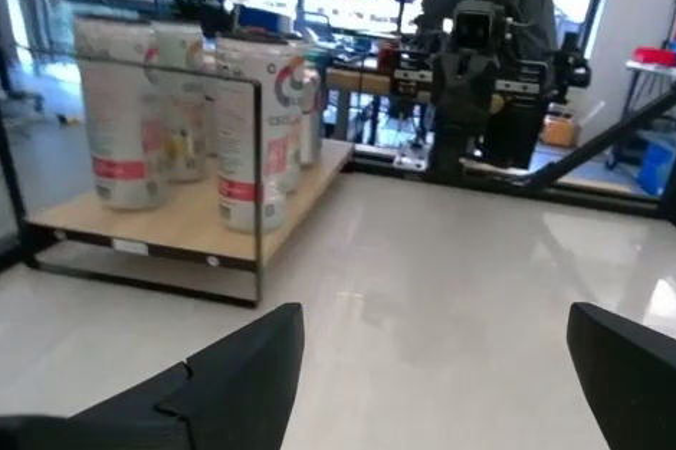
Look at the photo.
Question: Can you estimate how wide the can seen at x=125, y=137 actually is?
Answer: 57 millimeters wide.

Question: What is the longest measurement of the can seen at x=125, y=137?
Answer: It's about 153 millimeters long.

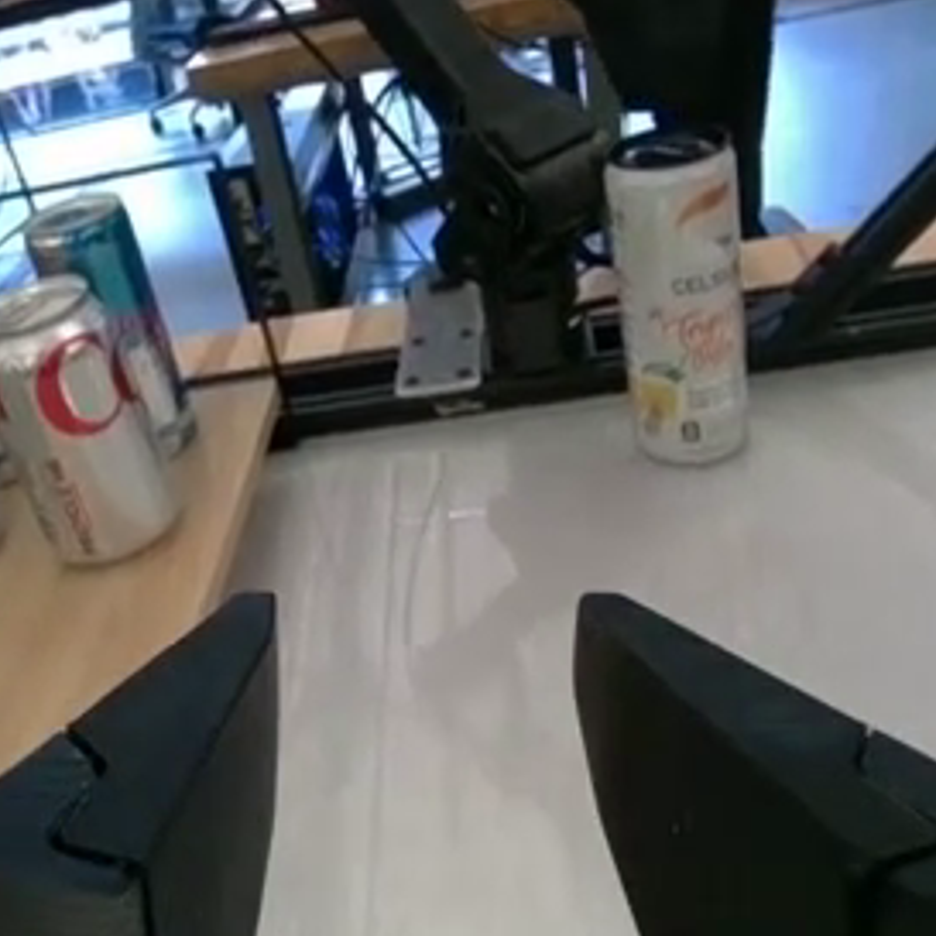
Question: Can you estimate how wide the slim can seen at x=673, y=169 actually is?
Answer: 53 millimeters wide.

Question: What is the longest measurement of the slim can seen at x=673, y=169?
Answer: It's about 155 millimeters long.

